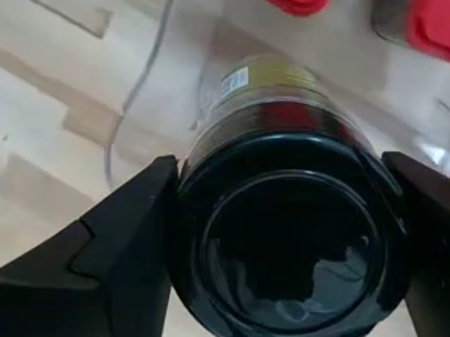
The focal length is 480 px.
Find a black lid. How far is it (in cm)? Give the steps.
Position in the image: (290, 253)
Opposite edges: (170, 244), (403, 244)
Apparent size = 403 - 170 = 233 px
Actual size ≈ 4.2 cm
Depth = focal length · actual size / apparent size = 480 · 4.2 / 233 = 8.7 cm
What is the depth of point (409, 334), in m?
0.285
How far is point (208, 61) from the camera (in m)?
0.267
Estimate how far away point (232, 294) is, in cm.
8.7
